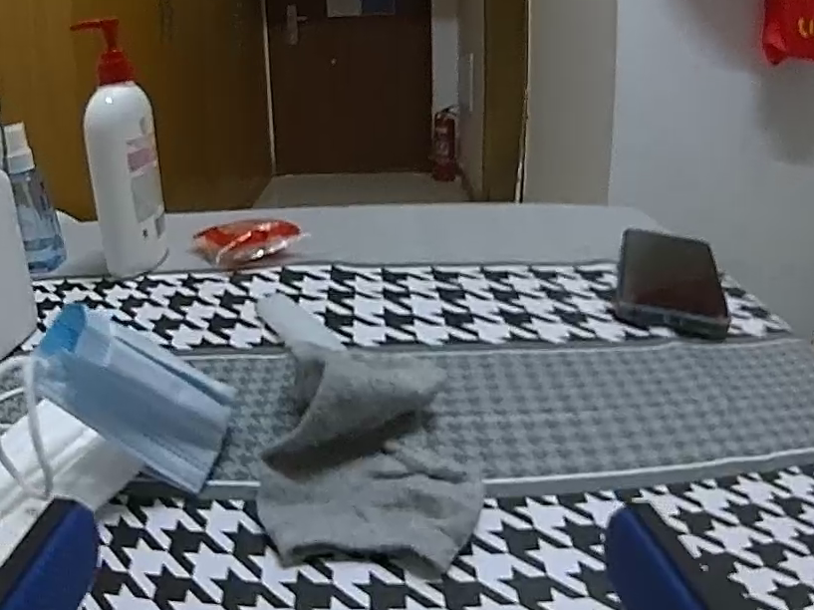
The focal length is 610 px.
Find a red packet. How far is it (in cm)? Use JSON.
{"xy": [250, 239], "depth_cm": 44.9}
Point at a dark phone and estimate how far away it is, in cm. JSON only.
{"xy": [674, 284], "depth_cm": 37.5}
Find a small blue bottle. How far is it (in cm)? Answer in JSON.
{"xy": [36, 209], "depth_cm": 46.5}
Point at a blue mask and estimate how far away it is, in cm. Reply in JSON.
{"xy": [131, 399], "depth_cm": 21.1}
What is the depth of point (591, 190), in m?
1.424
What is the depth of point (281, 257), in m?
0.471
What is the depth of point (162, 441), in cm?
22.7
